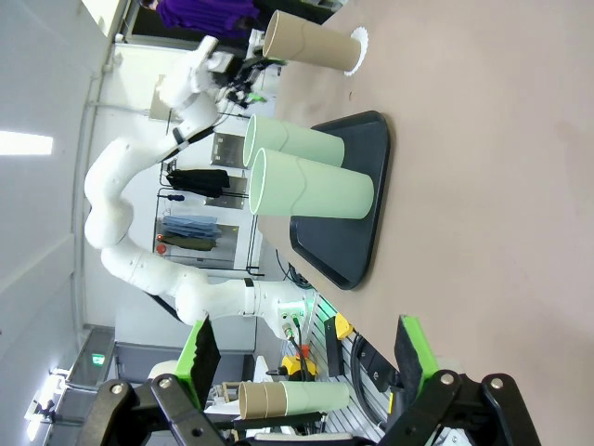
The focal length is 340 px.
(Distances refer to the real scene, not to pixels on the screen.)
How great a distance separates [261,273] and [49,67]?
3521 millimetres

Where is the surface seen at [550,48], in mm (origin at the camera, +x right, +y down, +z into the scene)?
(210, -154, 193)

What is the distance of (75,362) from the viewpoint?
3.366 m

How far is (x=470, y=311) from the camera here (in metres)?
0.277

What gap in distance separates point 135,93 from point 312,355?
13.767 ft

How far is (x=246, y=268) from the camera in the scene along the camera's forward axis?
14.626ft

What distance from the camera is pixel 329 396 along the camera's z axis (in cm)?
70.6

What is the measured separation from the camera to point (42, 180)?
8.622 ft

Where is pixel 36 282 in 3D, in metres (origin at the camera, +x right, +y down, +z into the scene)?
(-2.646, 0.504, 2.621)

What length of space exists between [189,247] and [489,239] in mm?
4134

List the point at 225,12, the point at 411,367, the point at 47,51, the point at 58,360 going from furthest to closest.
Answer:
1. the point at 58,360
2. the point at 47,51
3. the point at 225,12
4. the point at 411,367

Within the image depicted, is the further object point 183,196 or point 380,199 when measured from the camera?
point 183,196

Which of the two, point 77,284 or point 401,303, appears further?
point 77,284

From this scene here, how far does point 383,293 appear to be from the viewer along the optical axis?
1.354ft

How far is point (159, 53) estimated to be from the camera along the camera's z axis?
12.343ft

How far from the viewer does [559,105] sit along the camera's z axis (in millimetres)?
194

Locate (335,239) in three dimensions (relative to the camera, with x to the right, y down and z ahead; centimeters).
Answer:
(5.9, 1.1, 55.0)

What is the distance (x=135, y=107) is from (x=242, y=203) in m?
1.945

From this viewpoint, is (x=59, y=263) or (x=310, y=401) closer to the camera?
(x=310, y=401)

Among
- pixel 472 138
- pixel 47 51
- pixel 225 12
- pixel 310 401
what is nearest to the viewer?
pixel 472 138

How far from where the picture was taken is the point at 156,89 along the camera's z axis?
12.517 feet

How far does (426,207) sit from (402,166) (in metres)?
0.075

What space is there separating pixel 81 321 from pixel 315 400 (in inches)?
178.63
